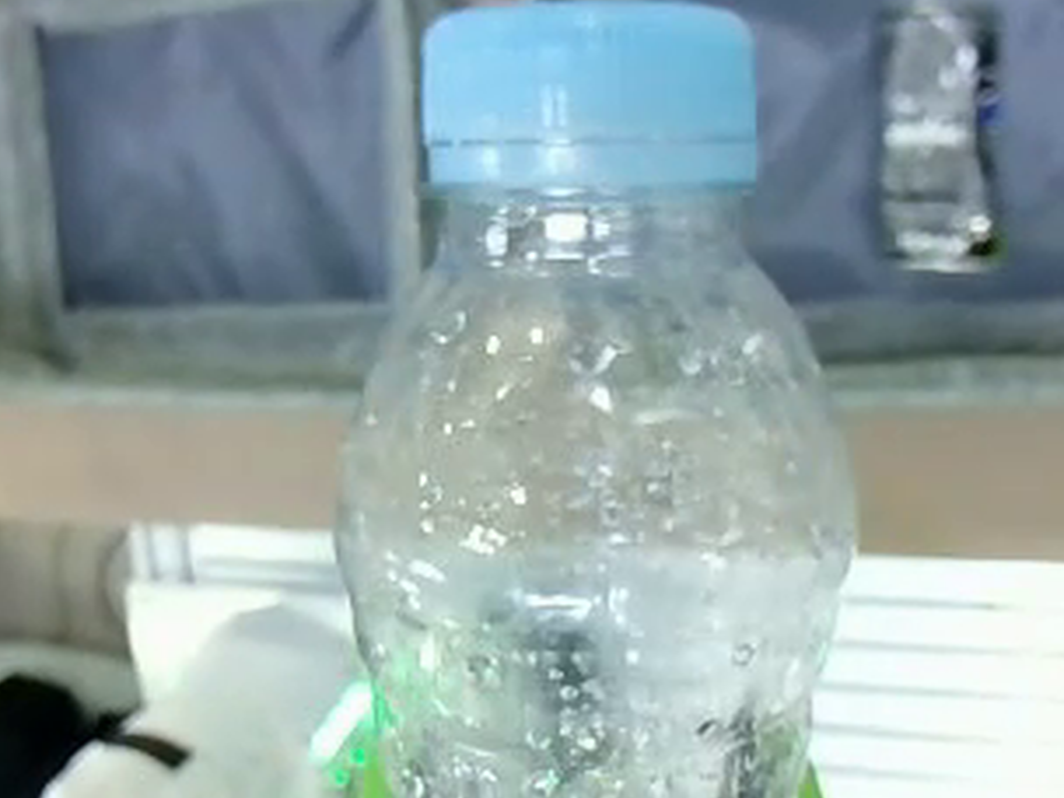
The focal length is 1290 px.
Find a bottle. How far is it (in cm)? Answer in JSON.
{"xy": [596, 481], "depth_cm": 9.8}
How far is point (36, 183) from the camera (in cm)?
67.5
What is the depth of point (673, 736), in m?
0.105
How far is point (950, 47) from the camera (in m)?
0.483
